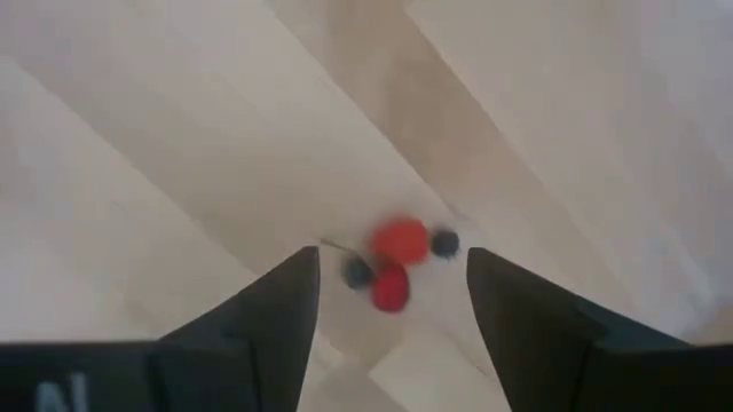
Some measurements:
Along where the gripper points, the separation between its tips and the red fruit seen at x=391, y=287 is 6 cm.
